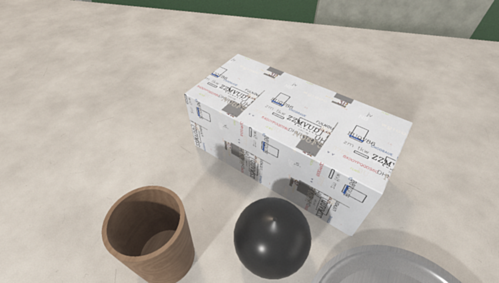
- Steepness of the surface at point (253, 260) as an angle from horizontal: 64 deg
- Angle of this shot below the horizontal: 49 deg
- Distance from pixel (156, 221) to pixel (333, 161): 16.8 centimetres
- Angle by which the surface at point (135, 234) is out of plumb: 3 deg
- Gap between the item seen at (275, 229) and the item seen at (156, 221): 3.6 centimetres
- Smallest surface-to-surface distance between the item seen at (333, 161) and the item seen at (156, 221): 8.8 centimetres
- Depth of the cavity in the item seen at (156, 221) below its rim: 7.1 centimetres
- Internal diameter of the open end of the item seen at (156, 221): 5.2 centimetres
